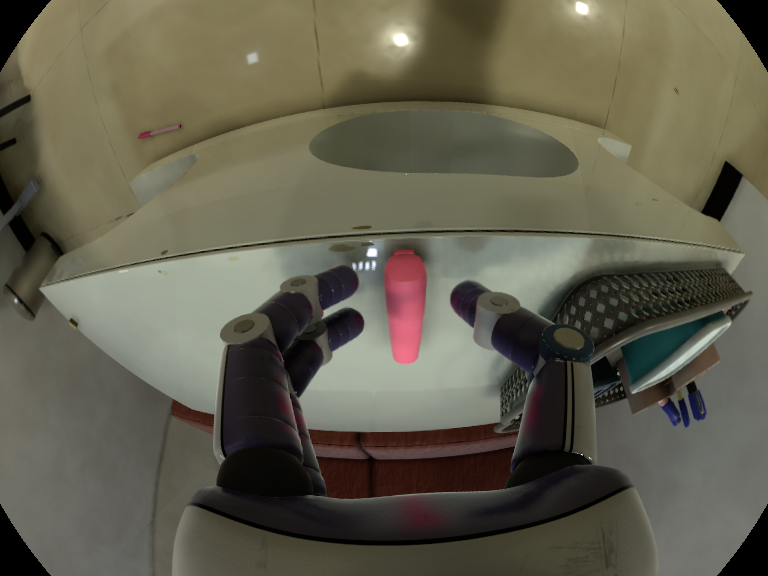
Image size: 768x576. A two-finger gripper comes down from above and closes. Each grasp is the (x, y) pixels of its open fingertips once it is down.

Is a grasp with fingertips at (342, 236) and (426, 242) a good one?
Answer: No

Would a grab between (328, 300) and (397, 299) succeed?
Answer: No

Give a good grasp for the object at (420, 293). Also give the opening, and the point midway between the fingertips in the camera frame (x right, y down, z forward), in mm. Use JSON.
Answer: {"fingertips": [[372, 310], [438, 308]], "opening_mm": 40, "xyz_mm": [13, 13, 161]}

